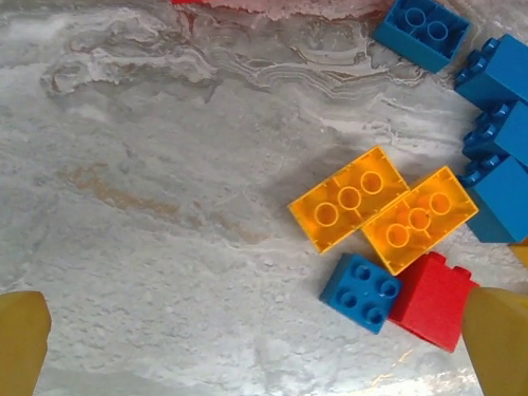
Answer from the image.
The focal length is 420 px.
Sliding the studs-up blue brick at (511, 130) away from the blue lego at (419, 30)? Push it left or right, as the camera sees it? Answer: right
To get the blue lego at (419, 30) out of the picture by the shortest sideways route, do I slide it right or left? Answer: right
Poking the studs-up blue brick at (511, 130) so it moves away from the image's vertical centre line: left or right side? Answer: left
